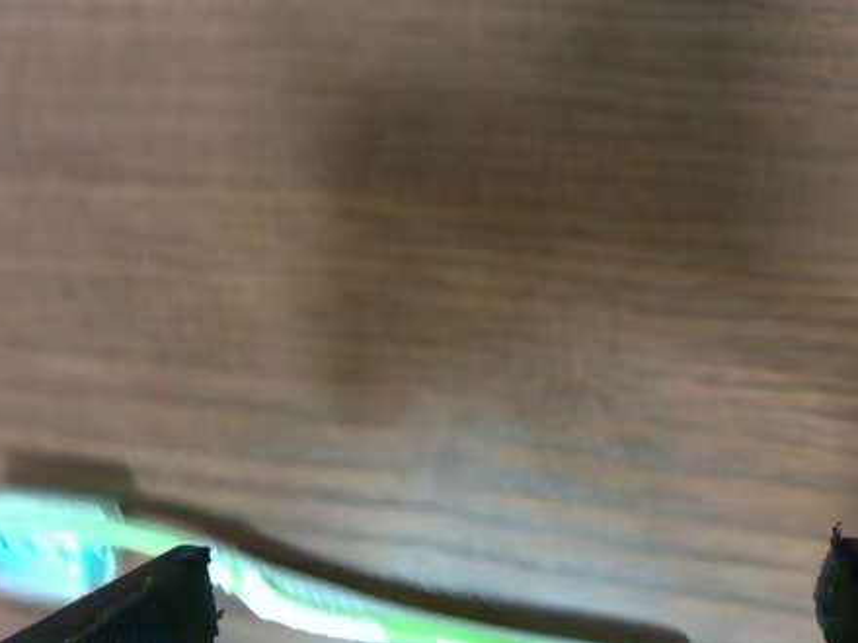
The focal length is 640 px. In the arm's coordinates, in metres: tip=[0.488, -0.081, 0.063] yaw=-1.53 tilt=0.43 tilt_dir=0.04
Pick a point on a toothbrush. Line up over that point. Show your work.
Toothbrush: pixel (38, 538)
Spot straight below the gripper: (500, 474)
Offset right in the picture ≈ -0.118 m
Offset up in the picture ≈ -0.015 m
Picture right, in the arm's axes = (cos(yaw), sin(yaw)) = (cos(-1.53), sin(-1.53)) = (0.041, -0.999)
Picture up, in the arm's axes = (-sin(yaw), cos(yaw)) = (0.999, 0.041)
Move = offset right × picture right + offset up × picture up = -0.118 × (0.041, -0.999) + (-0.015) × (0.999, 0.041) = (-0.020, 0.117) m
Target = tip + move = (0.488, -0.081) + (-0.020, 0.117) = (0.468, 0.036) m
Distance to move = √((-0.020)² + 0.117²) = 0.119 m
Lined up before the move (within 0.02 m)? 0.119 ≥ 0.02, so no
